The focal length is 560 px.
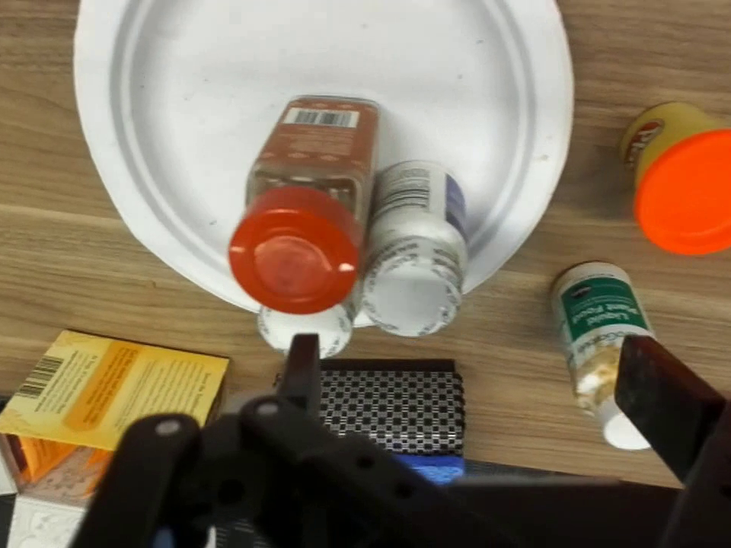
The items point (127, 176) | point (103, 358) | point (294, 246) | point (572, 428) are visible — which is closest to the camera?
point (294, 246)

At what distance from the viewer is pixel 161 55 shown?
250mm

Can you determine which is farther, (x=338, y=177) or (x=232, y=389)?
(x=232, y=389)

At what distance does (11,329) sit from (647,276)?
0.397 metres

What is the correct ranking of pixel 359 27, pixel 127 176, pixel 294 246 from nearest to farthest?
pixel 294 246 → pixel 359 27 → pixel 127 176

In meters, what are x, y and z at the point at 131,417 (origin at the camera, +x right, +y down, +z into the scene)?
(-0.135, 0.083, 0.321)

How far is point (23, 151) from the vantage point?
0.960ft

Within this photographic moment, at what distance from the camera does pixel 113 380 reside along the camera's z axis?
340 mm

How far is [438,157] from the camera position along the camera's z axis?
0.271 m

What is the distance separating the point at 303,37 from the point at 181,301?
0.585ft

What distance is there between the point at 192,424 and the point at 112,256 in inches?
9.87

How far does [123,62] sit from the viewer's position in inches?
9.52

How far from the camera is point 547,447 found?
393 mm

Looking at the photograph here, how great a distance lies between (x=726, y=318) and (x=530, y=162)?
0.161m

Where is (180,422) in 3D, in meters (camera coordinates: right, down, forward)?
(-0.036, 0.029, 0.108)

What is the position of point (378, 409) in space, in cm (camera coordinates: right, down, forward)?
(0.7, 7.8, 31.9)

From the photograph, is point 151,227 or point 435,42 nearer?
point 435,42

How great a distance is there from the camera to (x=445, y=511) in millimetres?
79

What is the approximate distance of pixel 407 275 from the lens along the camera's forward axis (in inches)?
8.33

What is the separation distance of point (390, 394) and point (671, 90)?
0.687ft

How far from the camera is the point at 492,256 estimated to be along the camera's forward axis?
0.917 ft

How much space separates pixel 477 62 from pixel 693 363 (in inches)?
8.92

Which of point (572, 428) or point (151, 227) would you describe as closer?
point (151, 227)
